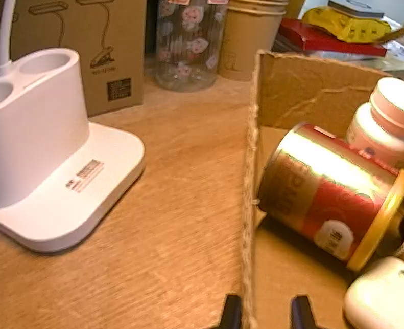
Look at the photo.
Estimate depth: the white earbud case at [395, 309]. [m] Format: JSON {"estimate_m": 0.104}
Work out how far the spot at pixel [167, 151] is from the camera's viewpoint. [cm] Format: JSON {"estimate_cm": 22.4}
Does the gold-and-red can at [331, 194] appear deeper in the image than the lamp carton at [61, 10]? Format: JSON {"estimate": false}
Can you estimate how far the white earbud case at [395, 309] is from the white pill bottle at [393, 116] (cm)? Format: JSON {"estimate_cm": 9.6}
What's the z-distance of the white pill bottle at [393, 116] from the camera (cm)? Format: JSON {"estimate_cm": 13.9}
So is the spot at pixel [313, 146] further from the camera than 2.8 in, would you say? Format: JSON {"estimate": true}
